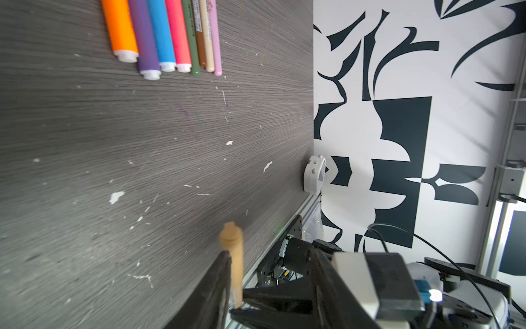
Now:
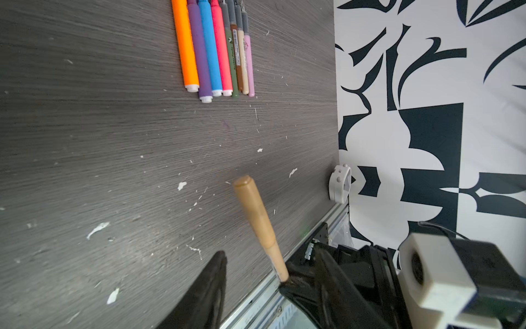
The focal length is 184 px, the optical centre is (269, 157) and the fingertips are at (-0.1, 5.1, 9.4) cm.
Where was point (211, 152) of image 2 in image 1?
[161, 148]
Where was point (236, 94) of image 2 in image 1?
[196, 70]
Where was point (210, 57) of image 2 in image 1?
[155, 13]
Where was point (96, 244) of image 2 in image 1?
out of view
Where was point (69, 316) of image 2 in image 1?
out of view
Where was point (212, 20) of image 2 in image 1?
out of view
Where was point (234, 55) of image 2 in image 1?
[193, 16]
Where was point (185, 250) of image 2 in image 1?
[125, 282]
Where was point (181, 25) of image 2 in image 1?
out of view
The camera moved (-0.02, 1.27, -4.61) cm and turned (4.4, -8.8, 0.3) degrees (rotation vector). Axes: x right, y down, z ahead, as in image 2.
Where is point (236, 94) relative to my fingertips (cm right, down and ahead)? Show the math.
Match in image 1: (196, 70)
Lens distortion: small
Corrected for the turn = (196, 70) rotated by (-4.4, 8.8, -0.3) degrees = (228, 91)
Shift in x = 228 − 236 = -8 px, too small to triangulate
Estimated depth ≈ 25.9 cm
Right of the camera ≈ -4.7 cm
Down from the camera ≈ -8.3 cm
From the fingertips = (right, down, depth) − fingertips = (-4.7, -8.3, 25.9) − (-0.1, 5.1, 9.4) = (-4.6, -13.4, 16.5) cm
Between the fingers? no
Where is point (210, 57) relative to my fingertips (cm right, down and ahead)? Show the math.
Match in image 1: (155, 13)
Lens distortion: small
Corrected for the turn = (155, 13) rotated by (-4.4, 8.8, -0.3) degrees = (195, 44)
Shift in x = 195 − 210 = -15 px
Pixels from centre = 195 − 269 = -74 px
Depth = (focal length × move right − pixels from centre × move ahead) / shift = (184 × (-0.02) − (-74) × (-4.61)) / (-15) = (-3.68 − 341.14) / (-15) = -344.82 / (-15) = 23.0 cm
Right of the camera ≈ -7.4 cm
Down from the camera ≈ -11.7 cm
From the fingertips = (right, down, depth) − fingertips = (-7.4, -11.7, 23.0) − (-0.1, 5.1, 9.4) = (-7.3, -16.8, 13.6) cm
Between the fingers? no
